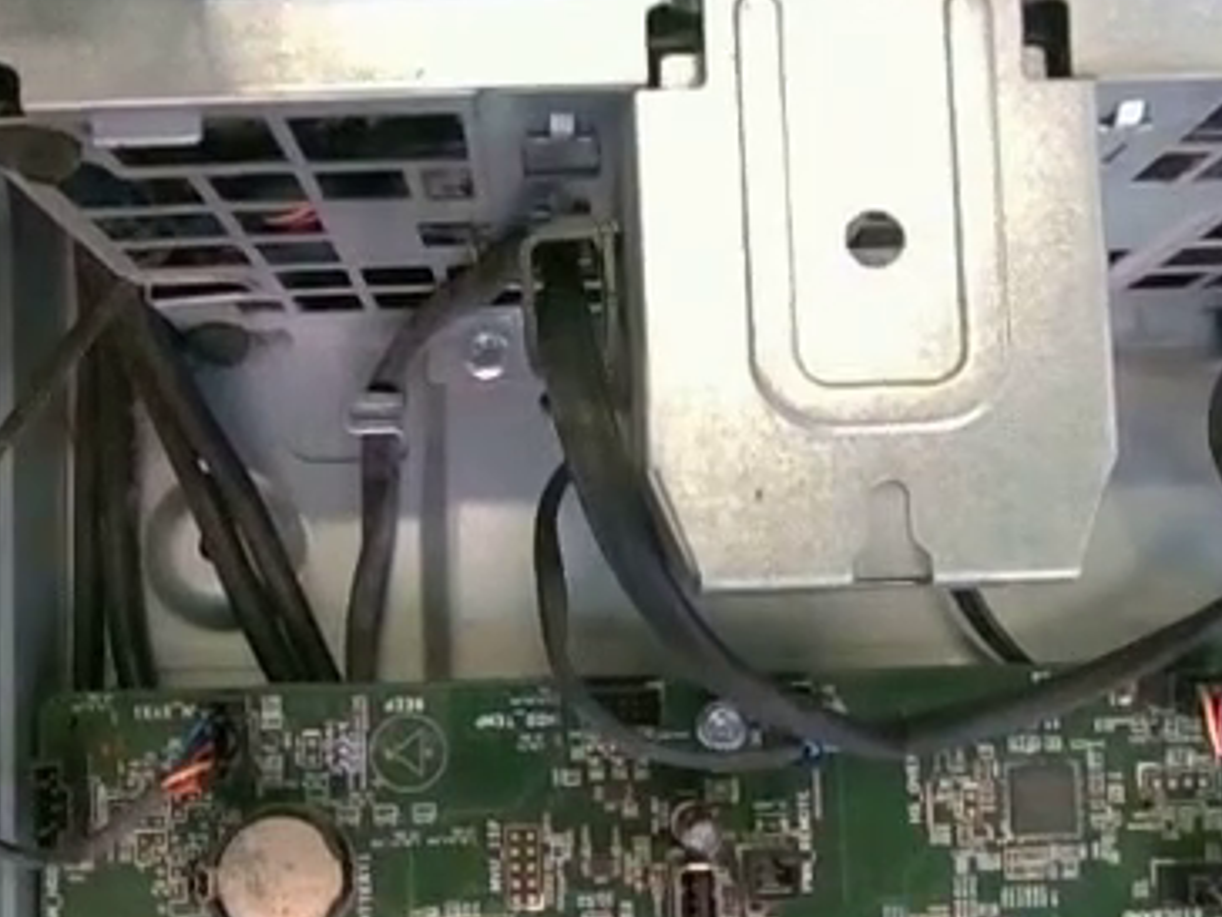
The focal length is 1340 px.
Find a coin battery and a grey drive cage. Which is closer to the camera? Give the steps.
Coin battery: at (283, 871), depth: about 20.8 cm
Grey drive cage: at (871, 169), depth: about 13.8 cm
Depths: 13.8 < 20.8
Answer: grey drive cage
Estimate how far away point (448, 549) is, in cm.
23.2
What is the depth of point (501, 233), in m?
0.185
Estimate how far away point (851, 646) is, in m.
0.229
